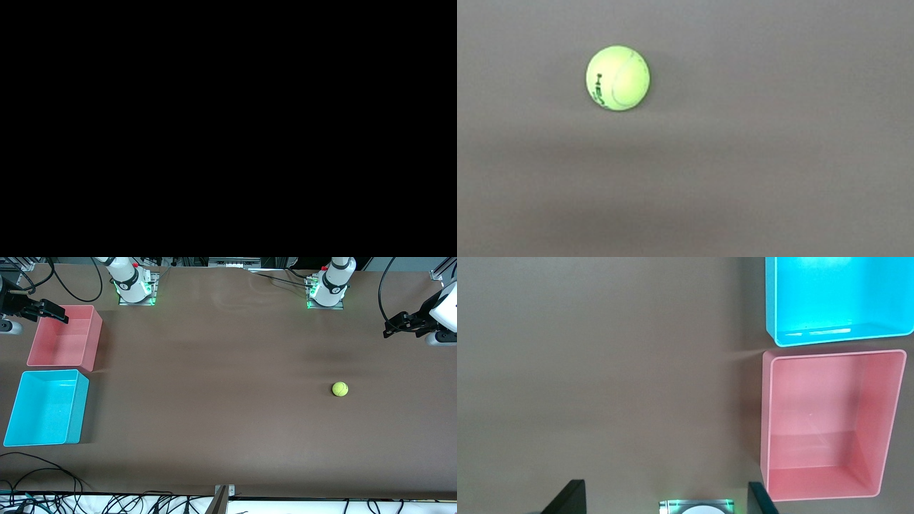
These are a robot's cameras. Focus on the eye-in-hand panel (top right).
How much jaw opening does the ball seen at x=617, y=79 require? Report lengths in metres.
0.066
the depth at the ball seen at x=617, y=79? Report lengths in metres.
0.544
